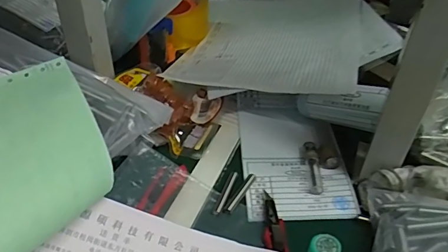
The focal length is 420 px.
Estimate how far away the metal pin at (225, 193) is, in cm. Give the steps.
Opposite edges: (235, 171), (215, 214)
Actual size ≈ 4.3 cm
Size in pixels = √((235 - 215)² + (214 - 171)²) = 47 px
Depth = focal length × actual size / size in pixels = 420 × 4.3 / 47 = 38.4 cm
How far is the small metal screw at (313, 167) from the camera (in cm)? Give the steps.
Opposite edges: (308, 141), (317, 194)
Actual size ≈ 5.1 cm
Size in pixels = √((317 - 308)² + (194 - 141)²) = 54 px
Depth = focal length × actual size / size in pixels = 420 × 5.1 / 54 = 39.7 cm
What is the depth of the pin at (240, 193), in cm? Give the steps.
Opposite edges: (254, 174), (228, 212)
Actual size ≈ 4.2 cm
Size in pixels = √((254 - 228)² + (212 - 174)²) = 46 px
Depth = focal length × actual size / size in pixels = 420 × 4.2 / 46 = 38.3 cm
